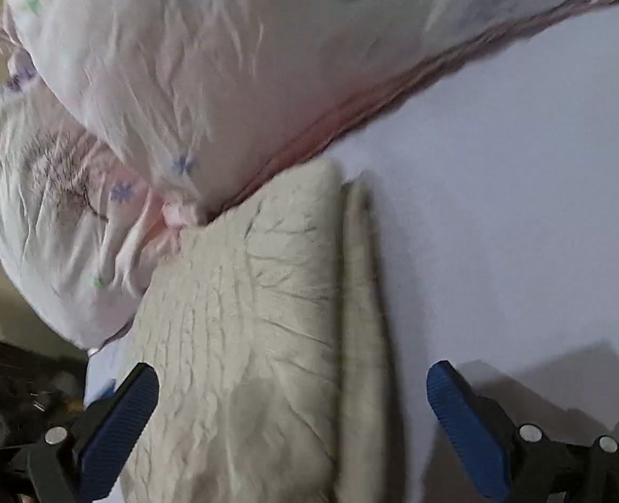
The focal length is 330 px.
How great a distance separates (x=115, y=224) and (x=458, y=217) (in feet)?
1.10

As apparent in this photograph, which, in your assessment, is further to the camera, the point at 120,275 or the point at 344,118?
the point at 120,275

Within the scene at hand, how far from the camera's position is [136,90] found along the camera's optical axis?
183 mm

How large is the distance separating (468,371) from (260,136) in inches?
7.73

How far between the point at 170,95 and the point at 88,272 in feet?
0.96

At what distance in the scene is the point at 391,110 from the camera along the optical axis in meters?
0.20

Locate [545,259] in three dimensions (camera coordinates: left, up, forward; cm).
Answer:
(-10.1, -0.1, 11.3)

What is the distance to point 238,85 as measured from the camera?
0.605 feet

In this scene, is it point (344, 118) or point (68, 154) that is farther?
point (68, 154)

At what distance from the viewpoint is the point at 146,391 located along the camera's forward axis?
0.09m

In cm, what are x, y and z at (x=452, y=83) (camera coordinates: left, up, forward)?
(-8.9, 10.5, 17.1)

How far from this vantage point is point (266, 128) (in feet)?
0.71

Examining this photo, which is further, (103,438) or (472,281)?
(472,281)

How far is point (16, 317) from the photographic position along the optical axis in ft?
2.81

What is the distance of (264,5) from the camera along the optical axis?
140mm

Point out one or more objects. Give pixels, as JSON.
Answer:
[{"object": "narrow folded strip", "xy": [363, 333]}]

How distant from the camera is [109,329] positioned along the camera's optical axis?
0.46 m
